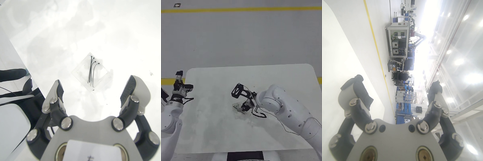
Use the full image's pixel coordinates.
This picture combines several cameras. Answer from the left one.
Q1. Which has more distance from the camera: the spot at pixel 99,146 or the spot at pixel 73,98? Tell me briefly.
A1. My answer is the spot at pixel 73,98.

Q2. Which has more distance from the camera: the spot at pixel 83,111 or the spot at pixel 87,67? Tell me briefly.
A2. My answer is the spot at pixel 83,111.

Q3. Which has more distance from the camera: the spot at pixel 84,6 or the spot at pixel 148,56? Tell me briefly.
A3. My answer is the spot at pixel 84,6.

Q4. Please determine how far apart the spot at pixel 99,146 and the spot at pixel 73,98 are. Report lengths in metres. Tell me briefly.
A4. I'd say 0.253 metres.

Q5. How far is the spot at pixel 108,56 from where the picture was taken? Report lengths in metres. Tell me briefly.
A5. The spot at pixel 108,56 sits about 0.220 metres away.

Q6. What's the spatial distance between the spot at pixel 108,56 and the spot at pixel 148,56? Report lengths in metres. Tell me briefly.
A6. It's about 0.128 metres.

